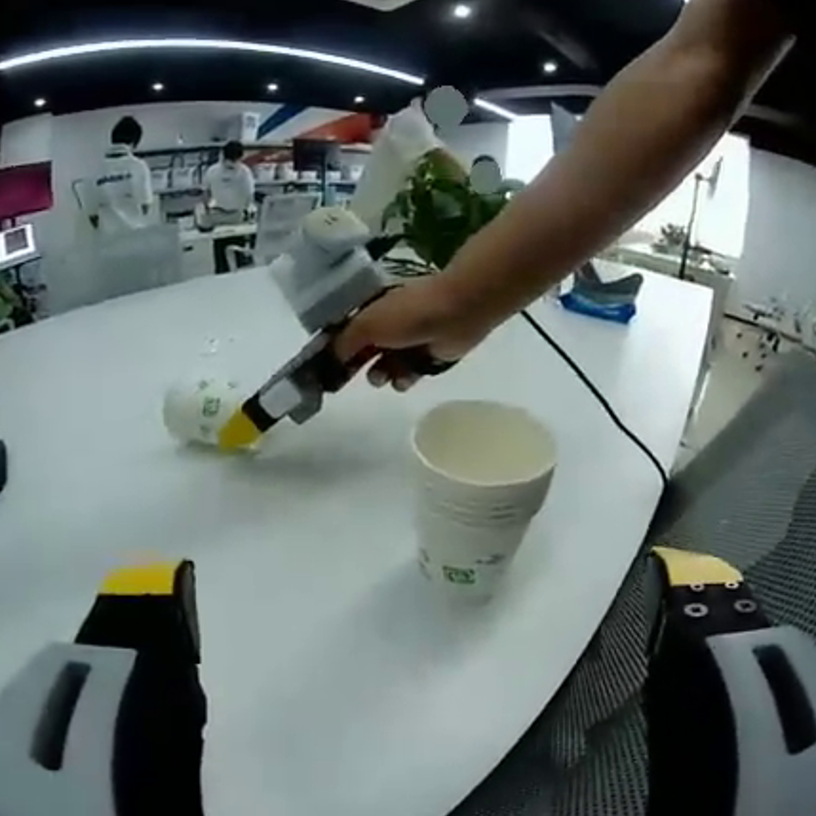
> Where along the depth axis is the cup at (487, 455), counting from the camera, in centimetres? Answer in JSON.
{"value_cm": 21.5}
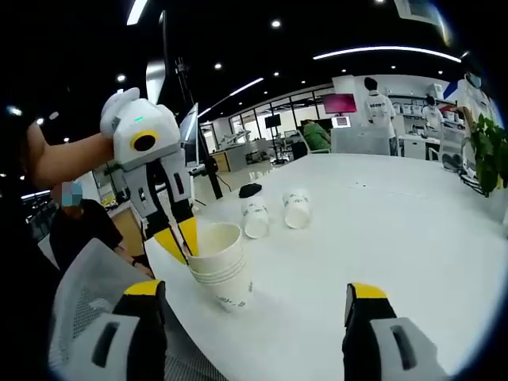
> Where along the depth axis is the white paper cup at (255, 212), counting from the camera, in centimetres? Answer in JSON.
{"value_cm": 36.8}
